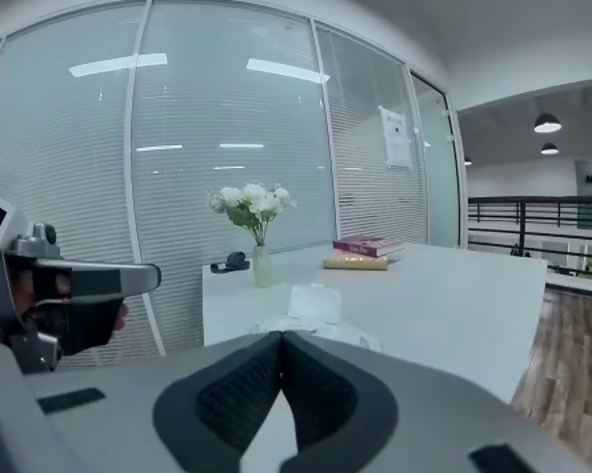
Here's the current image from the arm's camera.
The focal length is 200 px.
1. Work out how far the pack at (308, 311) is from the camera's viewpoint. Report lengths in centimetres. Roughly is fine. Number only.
31
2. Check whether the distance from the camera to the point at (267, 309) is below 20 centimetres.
no
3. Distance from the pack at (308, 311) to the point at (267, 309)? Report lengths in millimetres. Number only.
166
